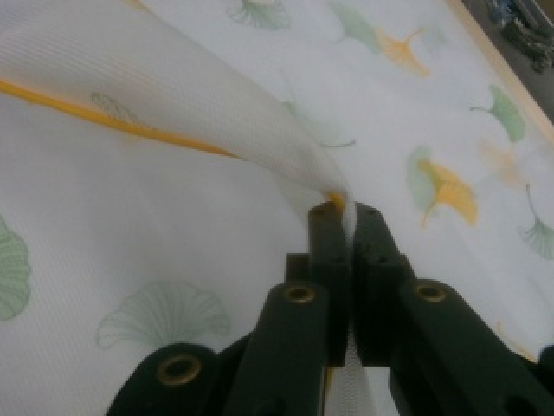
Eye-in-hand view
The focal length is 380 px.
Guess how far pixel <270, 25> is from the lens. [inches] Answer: 10.1
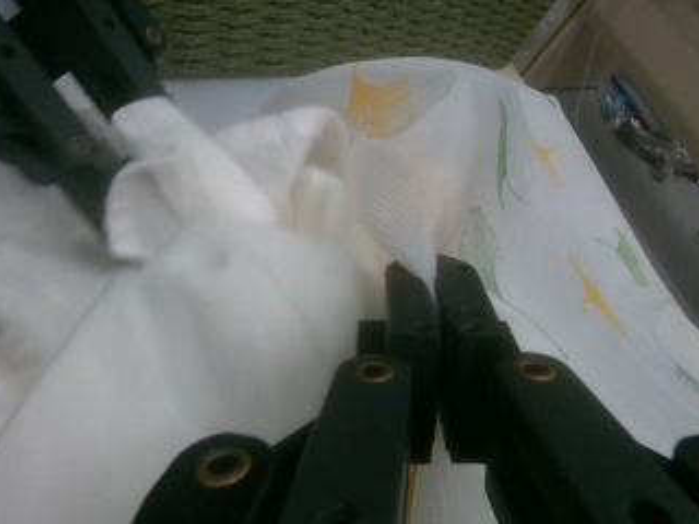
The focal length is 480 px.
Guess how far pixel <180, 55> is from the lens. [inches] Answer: 11.6
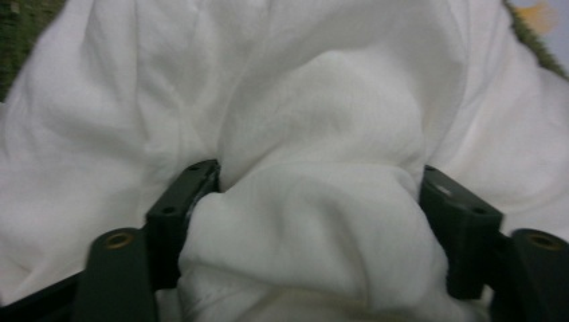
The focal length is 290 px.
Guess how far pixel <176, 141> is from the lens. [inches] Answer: 4.4
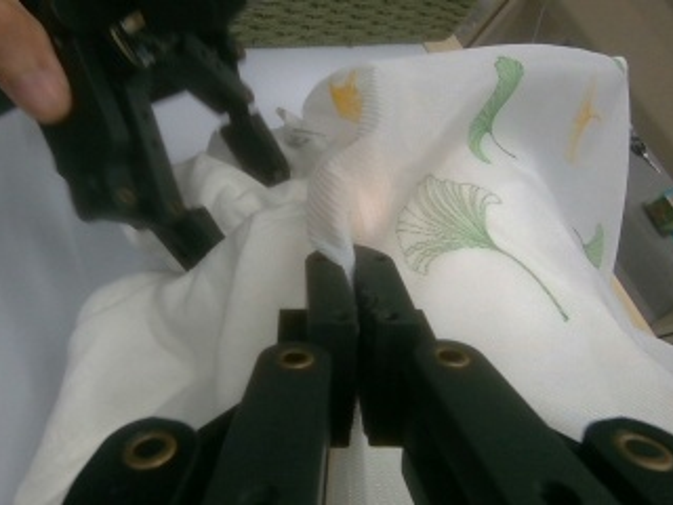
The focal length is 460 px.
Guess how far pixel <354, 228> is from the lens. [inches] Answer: 5.4
